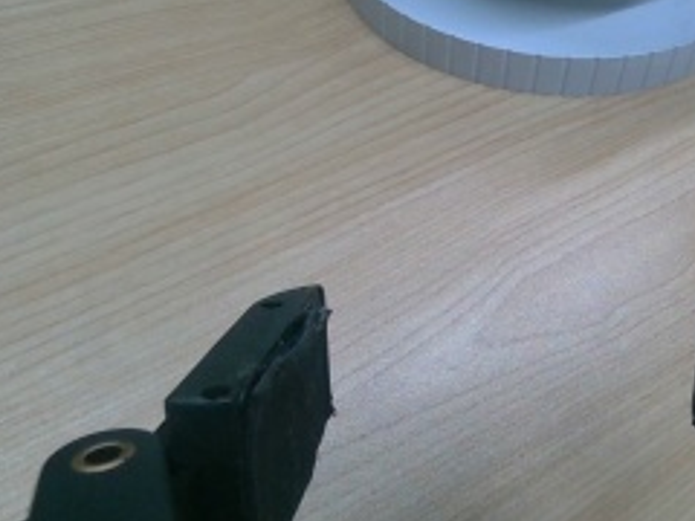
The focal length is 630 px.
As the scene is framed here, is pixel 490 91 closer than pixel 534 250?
No

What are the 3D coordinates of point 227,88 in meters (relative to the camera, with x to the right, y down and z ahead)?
(-0.040, -0.059, 0.228)

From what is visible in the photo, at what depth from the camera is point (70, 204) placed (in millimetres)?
199

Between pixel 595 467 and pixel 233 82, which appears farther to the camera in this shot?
pixel 233 82

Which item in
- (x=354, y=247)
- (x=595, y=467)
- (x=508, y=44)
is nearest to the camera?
(x=595, y=467)

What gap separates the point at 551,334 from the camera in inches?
6.18

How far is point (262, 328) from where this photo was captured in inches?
3.44

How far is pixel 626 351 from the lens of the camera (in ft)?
0.498

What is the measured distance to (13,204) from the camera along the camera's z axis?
20.0 centimetres

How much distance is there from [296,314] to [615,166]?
143 mm

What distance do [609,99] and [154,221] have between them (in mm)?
155

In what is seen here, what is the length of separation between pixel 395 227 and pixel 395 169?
0.94 inches

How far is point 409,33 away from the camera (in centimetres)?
22.8

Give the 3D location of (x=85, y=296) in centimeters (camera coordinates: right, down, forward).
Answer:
(-6.7, 1.0, 17.7)

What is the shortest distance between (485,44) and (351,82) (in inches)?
1.89

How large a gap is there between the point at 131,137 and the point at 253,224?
0.056m

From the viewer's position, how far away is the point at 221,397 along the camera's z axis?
0.234 ft

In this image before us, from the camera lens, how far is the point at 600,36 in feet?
0.706

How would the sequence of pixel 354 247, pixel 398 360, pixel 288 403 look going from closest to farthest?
pixel 288 403 → pixel 398 360 → pixel 354 247

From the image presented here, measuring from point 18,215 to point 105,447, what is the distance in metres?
0.145

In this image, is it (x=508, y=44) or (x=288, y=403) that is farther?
(x=508, y=44)

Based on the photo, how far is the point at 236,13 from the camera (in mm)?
257

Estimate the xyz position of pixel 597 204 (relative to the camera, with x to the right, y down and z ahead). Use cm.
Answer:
(7.6, -1.7, 18.4)
